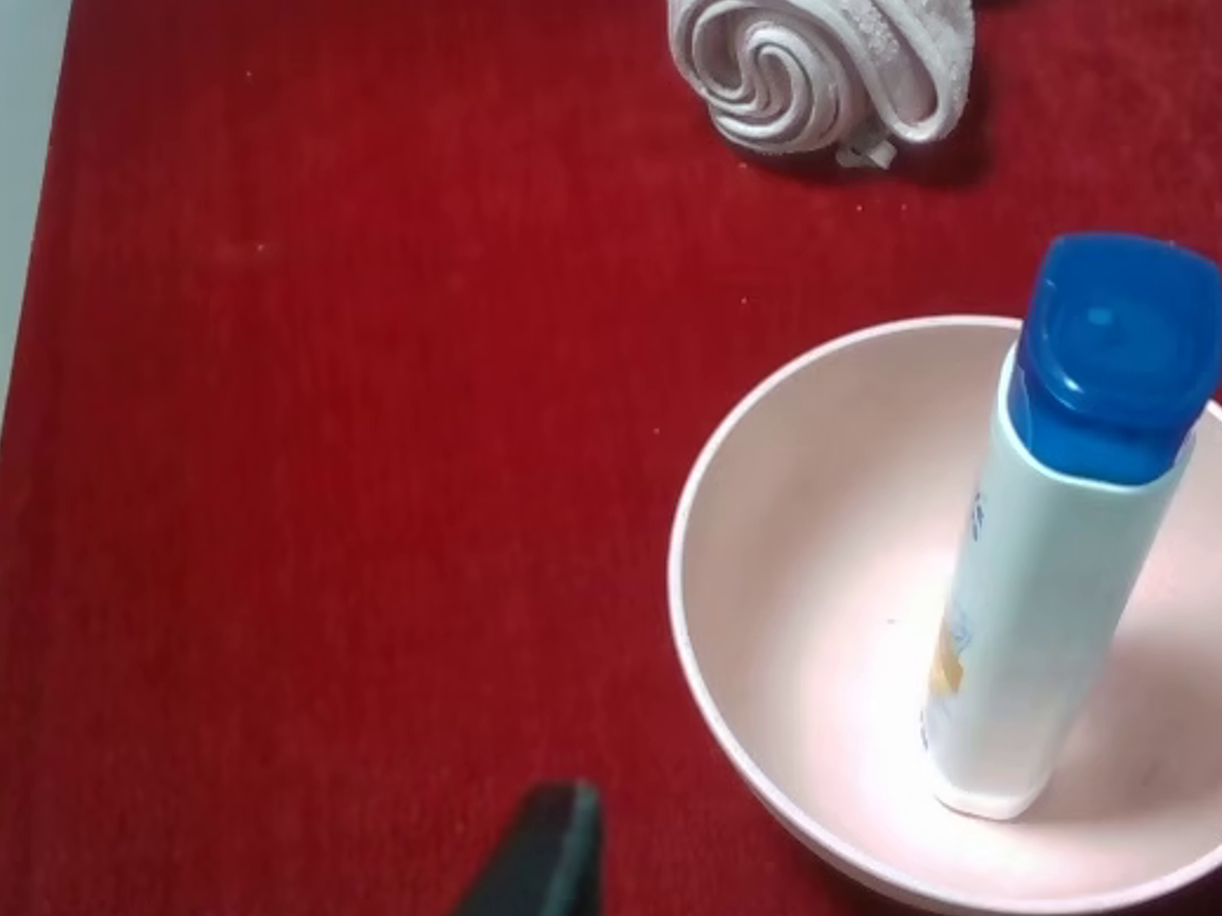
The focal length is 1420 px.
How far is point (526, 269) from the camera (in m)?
0.445
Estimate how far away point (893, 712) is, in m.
0.354
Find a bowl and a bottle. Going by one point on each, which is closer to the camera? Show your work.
Bowl: at (825, 502), depth ≈ 37.1 cm
Bottle: at (1112, 368), depth ≈ 22.7 cm
Comparison: 22.7 < 37.1
Answer: bottle
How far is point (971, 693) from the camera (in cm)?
30.3
